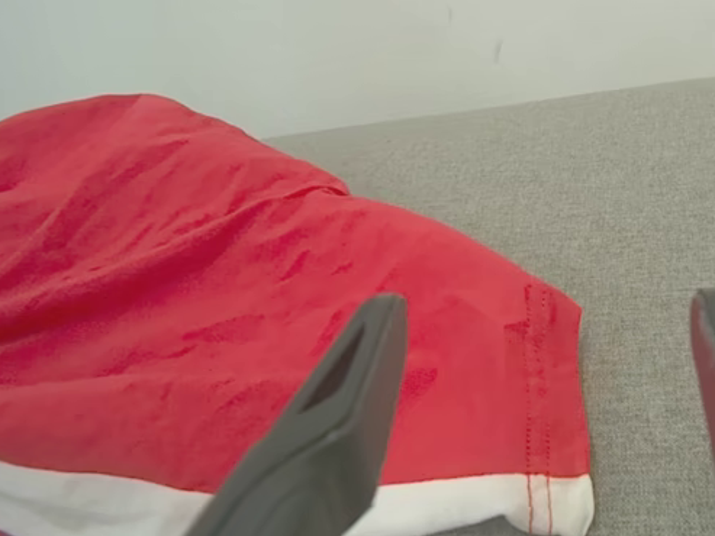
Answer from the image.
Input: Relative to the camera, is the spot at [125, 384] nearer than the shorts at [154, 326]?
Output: yes
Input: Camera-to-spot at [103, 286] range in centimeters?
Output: 33.6 centimeters
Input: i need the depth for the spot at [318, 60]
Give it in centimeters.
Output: 68.8 centimeters
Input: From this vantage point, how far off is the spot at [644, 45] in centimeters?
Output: 57.3 centimeters
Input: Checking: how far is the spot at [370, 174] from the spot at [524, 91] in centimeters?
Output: 28.0 centimeters
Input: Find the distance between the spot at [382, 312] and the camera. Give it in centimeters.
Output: 10.8 centimeters
